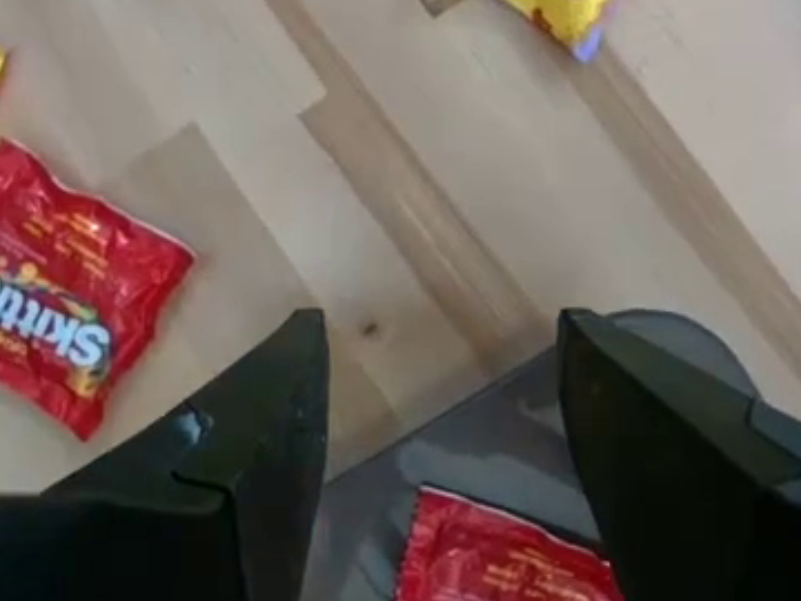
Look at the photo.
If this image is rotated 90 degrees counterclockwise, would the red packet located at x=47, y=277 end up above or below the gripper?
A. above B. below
B

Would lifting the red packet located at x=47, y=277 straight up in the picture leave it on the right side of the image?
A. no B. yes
A

